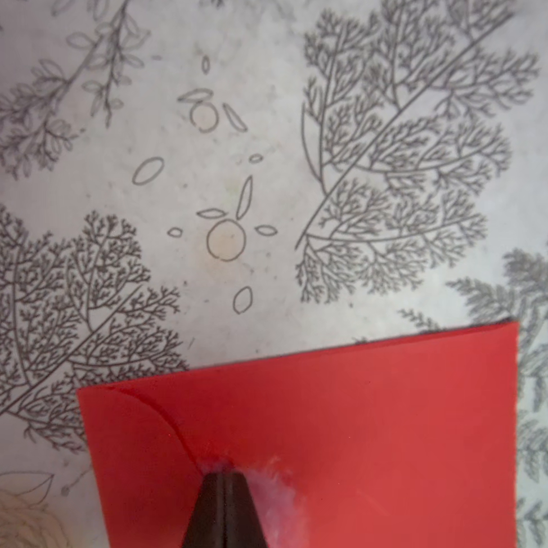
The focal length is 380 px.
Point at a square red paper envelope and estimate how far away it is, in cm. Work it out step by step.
Pixel: (380, 429)
Edge pixels: (92, 459), (515, 459)
Size in the image = 515 − 92 = 423 px
Real size ≈ 10.7 cm
Depth = focal length × real size ÷ size in the image = 380 × 10.7 ÷ 423 = 9.6 cm
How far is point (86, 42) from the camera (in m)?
0.075
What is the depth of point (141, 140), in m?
0.079
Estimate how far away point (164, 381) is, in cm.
8.9
